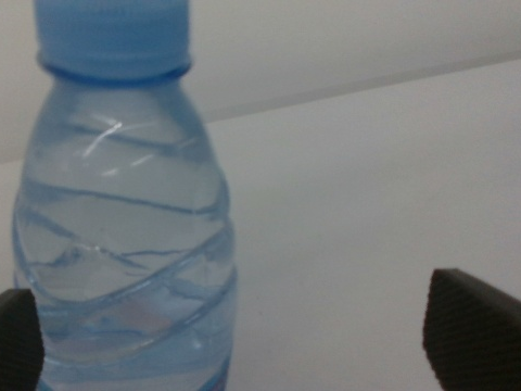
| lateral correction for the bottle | left |
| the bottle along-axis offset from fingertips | 11.2 cm |
